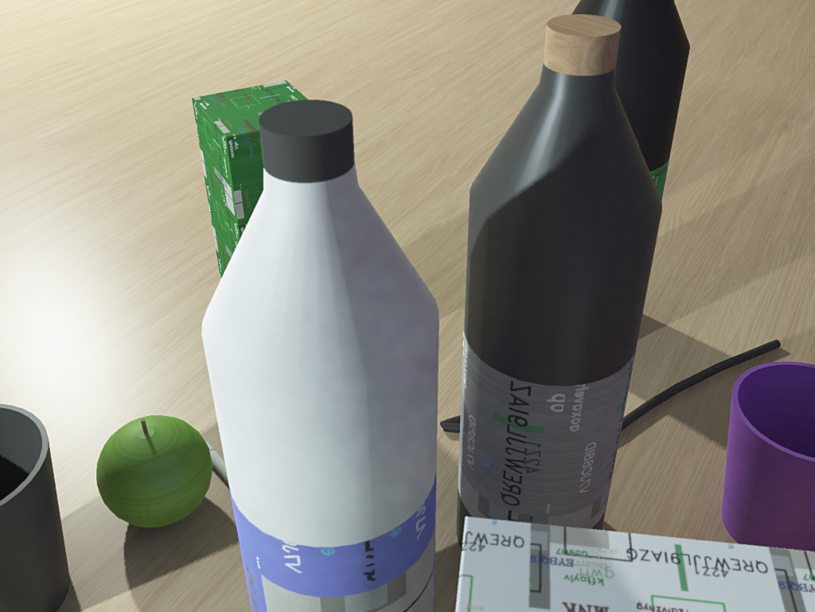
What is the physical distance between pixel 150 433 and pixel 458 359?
9.88 inches

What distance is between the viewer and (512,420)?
423 millimetres

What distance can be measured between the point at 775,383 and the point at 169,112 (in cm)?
81.9

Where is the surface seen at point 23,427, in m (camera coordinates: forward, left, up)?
(0.466, 0.210, -0.066)

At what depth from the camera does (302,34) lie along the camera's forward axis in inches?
52.20

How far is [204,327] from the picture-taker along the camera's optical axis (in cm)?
30.8

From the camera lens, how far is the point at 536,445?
0.427 metres

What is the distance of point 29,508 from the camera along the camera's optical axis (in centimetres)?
42.6

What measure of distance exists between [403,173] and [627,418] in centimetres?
43.0

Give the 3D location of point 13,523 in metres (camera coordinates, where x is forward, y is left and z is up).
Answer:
(0.420, 0.194, -0.107)

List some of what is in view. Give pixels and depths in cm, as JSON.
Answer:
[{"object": "bottle", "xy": [325, 384], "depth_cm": 28.2}]

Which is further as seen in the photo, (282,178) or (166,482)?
(166,482)

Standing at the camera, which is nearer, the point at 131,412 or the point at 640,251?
the point at 640,251

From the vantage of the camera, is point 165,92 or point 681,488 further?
point 165,92

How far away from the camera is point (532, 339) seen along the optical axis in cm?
39.1

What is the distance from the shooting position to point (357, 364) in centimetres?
28.4

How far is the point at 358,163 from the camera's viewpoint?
952mm

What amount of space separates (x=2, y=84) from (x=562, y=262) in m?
1.047
